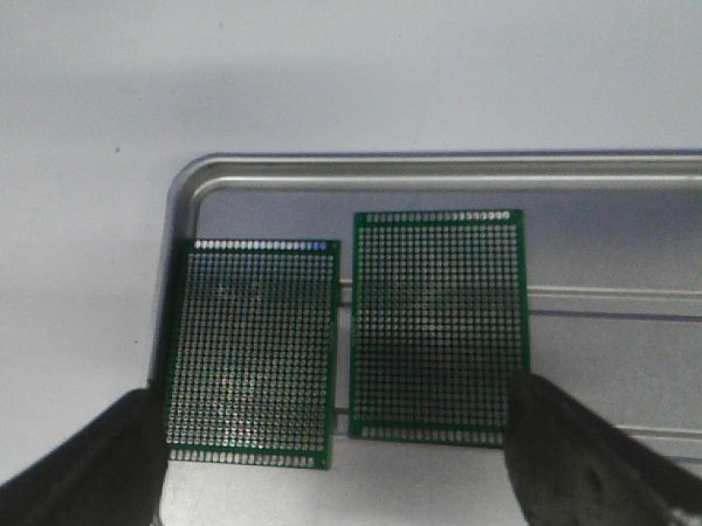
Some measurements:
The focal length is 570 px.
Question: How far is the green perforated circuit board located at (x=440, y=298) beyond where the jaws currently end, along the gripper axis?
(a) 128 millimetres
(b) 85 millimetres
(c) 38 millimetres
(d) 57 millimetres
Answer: b

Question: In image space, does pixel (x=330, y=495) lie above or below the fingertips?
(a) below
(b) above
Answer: a

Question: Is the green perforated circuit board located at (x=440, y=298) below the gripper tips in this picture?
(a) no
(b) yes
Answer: a

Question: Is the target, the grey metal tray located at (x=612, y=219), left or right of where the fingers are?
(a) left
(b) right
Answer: b

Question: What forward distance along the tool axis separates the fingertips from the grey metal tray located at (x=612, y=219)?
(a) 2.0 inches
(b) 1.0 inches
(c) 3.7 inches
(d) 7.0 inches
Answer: c

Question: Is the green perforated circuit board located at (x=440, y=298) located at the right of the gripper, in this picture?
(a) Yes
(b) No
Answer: a

